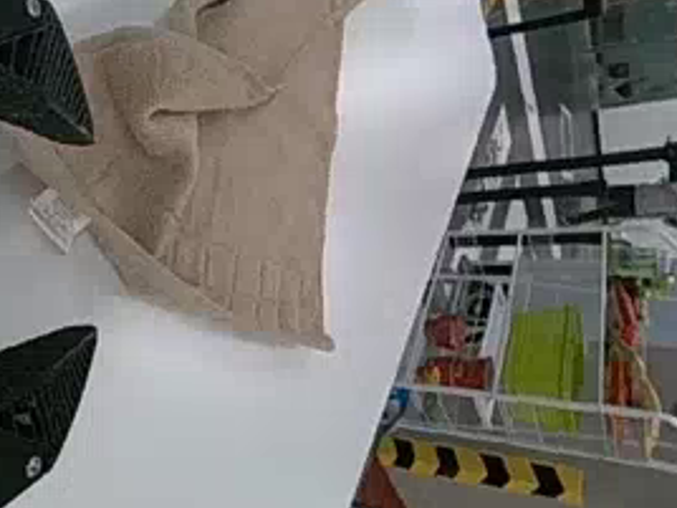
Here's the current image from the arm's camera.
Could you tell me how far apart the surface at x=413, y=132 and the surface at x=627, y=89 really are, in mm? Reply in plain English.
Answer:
Taking depth into account, the surface at x=413, y=132 and the surface at x=627, y=89 are 12074 millimetres apart.
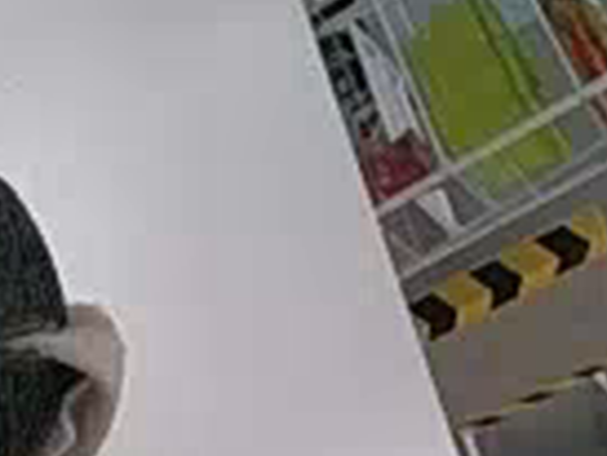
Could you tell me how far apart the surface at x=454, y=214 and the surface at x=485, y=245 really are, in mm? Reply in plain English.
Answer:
Taking depth into account, the surface at x=454, y=214 and the surface at x=485, y=245 are 493 millimetres apart.
